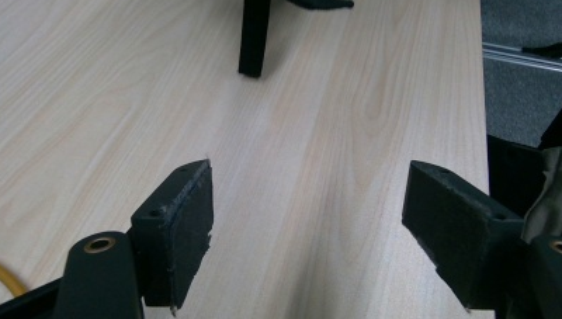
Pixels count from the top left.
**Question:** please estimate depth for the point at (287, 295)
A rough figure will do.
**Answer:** 15 centimetres

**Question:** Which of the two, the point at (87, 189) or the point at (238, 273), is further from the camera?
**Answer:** The point at (87, 189)

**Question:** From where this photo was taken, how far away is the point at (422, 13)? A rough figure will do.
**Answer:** 26 centimetres

